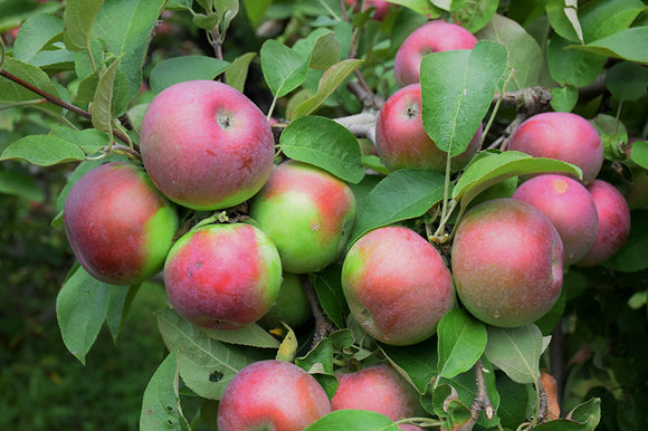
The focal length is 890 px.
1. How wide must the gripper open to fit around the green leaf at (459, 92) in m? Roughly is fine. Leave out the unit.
0.04
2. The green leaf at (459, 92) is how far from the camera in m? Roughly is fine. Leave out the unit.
0.53
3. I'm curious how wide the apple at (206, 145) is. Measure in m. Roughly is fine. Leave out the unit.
0.08
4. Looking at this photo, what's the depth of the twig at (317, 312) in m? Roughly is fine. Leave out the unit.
0.55
